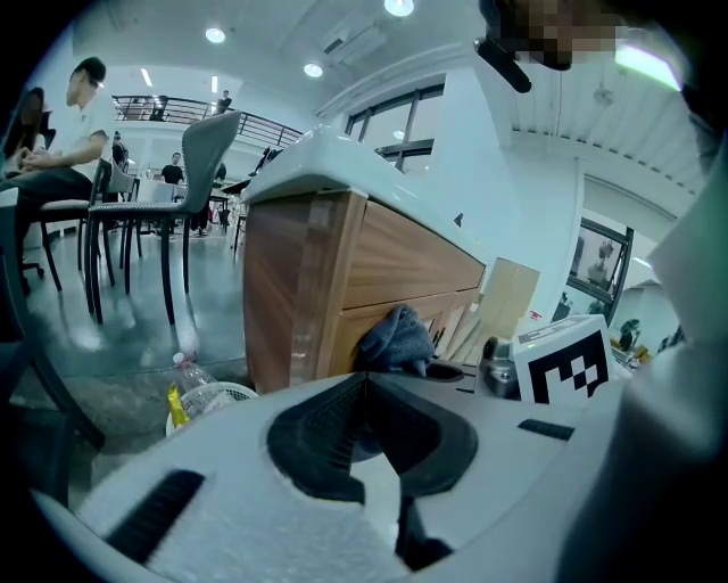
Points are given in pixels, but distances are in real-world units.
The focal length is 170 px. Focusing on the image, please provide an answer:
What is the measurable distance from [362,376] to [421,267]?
11.6cm

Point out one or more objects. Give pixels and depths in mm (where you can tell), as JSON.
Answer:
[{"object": "plastic bottle", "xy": [193, 392]}, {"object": "cloth", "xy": [398, 338], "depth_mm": 148}]

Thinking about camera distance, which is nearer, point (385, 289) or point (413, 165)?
point (385, 289)

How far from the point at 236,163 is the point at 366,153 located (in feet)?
19.43

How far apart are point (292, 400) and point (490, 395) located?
0.12 m

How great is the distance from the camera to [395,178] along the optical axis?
0.319ft

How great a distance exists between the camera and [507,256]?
6.346 ft

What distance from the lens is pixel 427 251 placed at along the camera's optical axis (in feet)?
0.53

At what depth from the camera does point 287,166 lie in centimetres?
8.6

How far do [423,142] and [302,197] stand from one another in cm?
422.2

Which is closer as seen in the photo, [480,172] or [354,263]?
[354,263]

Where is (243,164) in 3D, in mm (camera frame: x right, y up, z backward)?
(-3359, 3483, -3591)

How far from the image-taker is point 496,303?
1971 mm

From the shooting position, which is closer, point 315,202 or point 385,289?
point 315,202

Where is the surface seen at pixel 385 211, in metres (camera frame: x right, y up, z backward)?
(0.013, 0.049, -0.103)

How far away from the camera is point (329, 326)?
110 mm

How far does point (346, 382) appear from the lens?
92 millimetres

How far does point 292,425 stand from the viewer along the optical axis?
0.05 m
